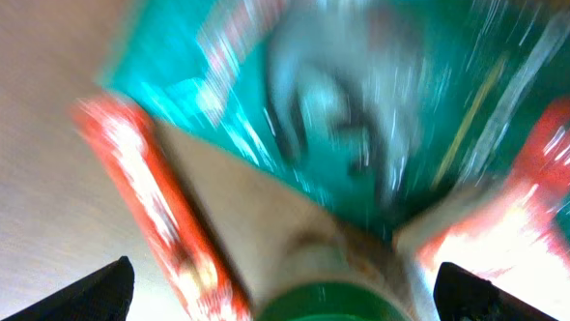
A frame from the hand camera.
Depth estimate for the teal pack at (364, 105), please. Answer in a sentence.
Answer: The teal pack at (364, 105) has a depth from the camera of 16.2 cm.
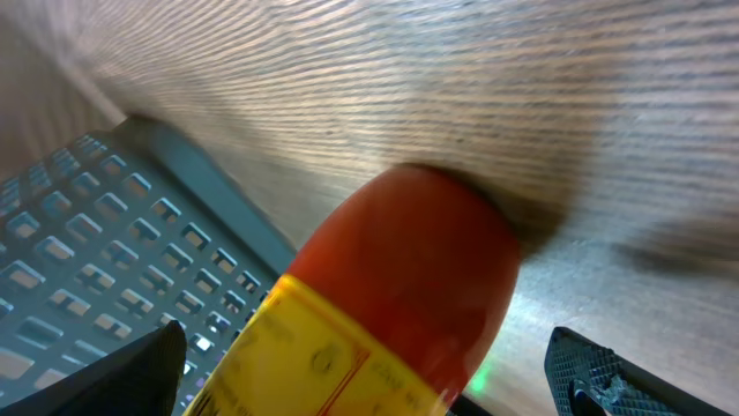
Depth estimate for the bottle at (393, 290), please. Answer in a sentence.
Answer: The bottle at (393, 290) has a depth from the camera of 8.4 cm.
